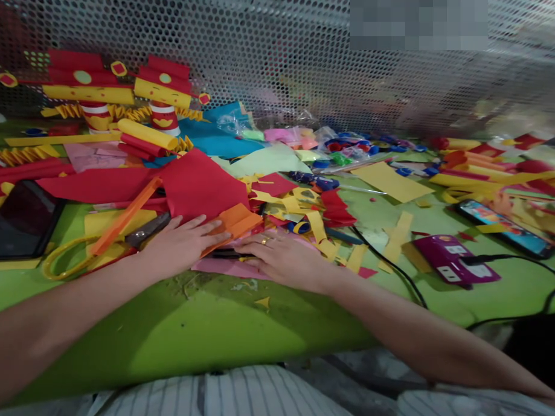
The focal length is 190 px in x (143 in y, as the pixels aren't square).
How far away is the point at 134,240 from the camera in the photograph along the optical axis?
21.6cm

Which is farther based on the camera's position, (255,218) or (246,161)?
(246,161)

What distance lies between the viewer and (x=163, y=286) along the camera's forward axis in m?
0.202

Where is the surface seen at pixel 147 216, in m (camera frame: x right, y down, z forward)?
(-0.201, 0.016, 0.254)

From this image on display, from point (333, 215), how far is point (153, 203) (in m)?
0.302

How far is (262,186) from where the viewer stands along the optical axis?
395 millimetres

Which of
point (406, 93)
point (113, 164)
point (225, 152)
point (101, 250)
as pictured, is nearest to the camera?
point (101, 250)

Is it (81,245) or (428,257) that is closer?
(81,245)

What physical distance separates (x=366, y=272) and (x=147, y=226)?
35.2 centimetres

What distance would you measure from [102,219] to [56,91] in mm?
328

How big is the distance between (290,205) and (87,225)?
0.340 meters

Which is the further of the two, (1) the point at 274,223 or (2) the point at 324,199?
(2) the point at 324,199

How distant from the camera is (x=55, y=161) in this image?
0.237 metres

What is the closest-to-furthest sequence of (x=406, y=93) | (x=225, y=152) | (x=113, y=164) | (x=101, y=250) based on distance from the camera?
(x=101, y=250) → (x=113, y=164) → (x=225, y=152) → (x=406, y=93)

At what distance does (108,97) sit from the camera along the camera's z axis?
0.941ft

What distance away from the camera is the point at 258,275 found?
0.265 metres

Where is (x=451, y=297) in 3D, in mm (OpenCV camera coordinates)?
(243, 178, 377)

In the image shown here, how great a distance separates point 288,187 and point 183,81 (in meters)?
0.349

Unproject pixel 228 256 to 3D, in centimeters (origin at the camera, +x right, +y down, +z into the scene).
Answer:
(-6.9, 9.3, 26.5)

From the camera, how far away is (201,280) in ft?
0.747

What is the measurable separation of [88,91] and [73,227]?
335 millimetres

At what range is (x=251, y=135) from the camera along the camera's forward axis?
457mm

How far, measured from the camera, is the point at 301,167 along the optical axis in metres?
0.472
